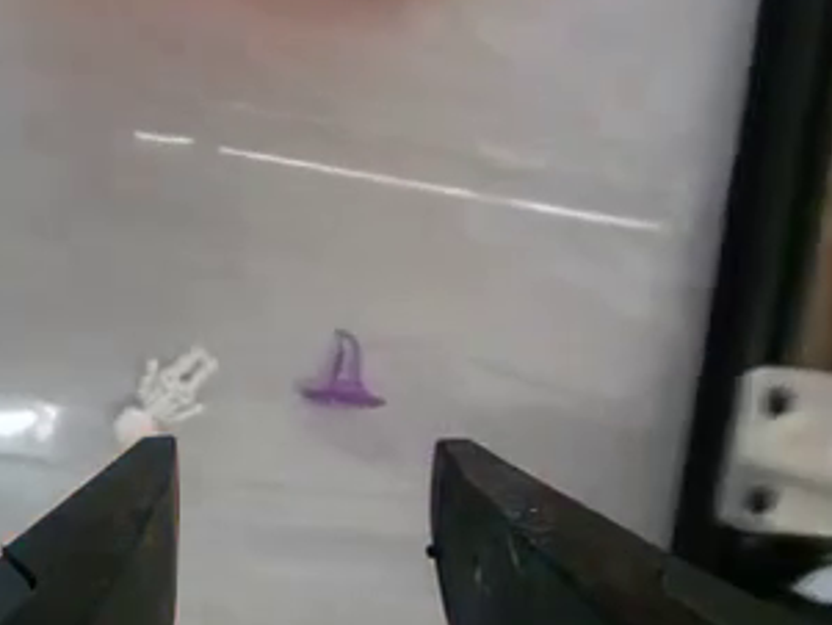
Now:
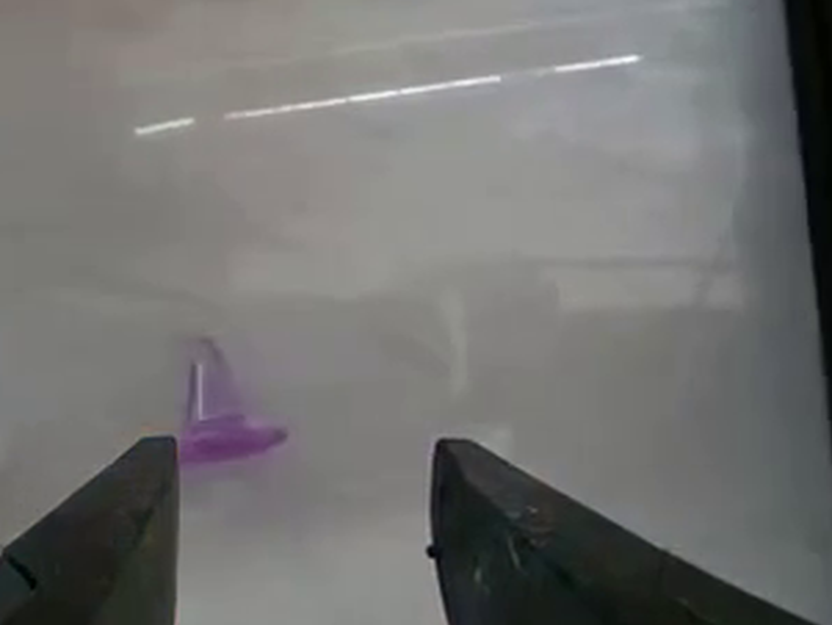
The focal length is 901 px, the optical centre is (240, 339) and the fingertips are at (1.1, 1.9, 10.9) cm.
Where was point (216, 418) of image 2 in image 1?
[349, 380]
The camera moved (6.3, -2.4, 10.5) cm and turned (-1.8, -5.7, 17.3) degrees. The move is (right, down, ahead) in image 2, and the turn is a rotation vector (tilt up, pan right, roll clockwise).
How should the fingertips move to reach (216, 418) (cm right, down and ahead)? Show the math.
Match in image 1: (349, 380)
Lens distortion: small
With the camera's turn undone = (349, 380) rotated by (1.8, 5.7, -17.3) degrees = (443, 304)
Shift in x = 443 − 216 = 227 px
Pixels from centre = 443 − 240 = 203 px
Depth = (focal length × move right − pixels from centre × move ahead) / shift = (901 × 6.3 − 203 × 10.5) / 227 = (5676.3 − 2131.5) / 227 = 3544.8 / 227 = 15.6 cm
Right of the camera = (x − centre x) × depth / focal length = (216 − 240) × 15.6 / 901 = -0.4 cm
Down from the camera = (y − centre y) × depth / focal length = (418 − 339) × 15.6 / 901 = 1.4 cm
From the fingertips = (right, down, depth) − fingertips = (-0.4, 1.4, 15.6) − (1.1, 1.9, 10.9) = (-1.5, -0.5, 4.7) cm
Would the fingertips close on that exact spot? no
